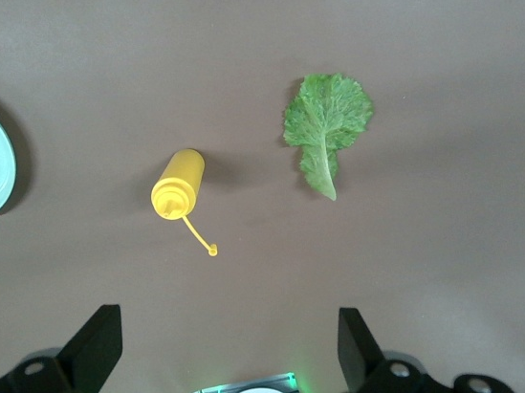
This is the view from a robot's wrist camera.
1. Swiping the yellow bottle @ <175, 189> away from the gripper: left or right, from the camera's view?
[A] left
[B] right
A
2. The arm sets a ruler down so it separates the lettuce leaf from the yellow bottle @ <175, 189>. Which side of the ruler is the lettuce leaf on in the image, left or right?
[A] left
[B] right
B
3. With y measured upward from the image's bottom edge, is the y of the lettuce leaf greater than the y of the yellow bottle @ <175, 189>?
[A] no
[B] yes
B
